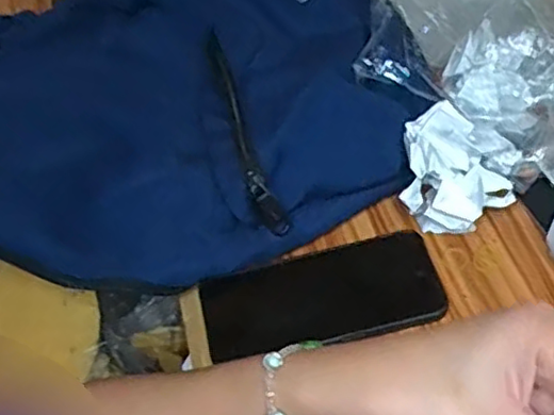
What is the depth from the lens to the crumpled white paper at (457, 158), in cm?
50.4
